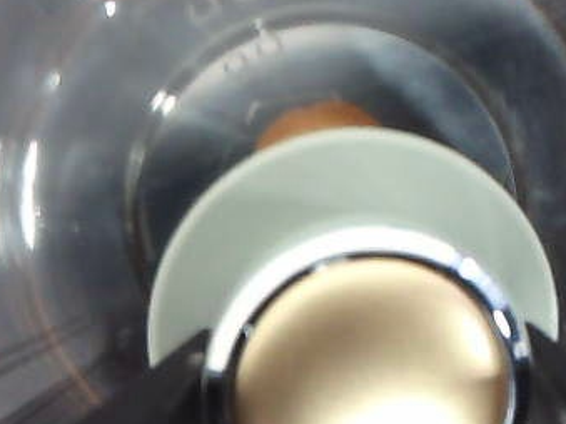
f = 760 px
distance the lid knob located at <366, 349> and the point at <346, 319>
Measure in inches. Around 0.2 in.
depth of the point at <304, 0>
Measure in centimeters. Maybe 24.3 cm.
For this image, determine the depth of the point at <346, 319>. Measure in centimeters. It's 10.4 cm away.
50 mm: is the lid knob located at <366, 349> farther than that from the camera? yes
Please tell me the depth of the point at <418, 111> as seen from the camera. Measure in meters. About 0.257 m from the camera.
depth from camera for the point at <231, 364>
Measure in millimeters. Depth: 106 mm.
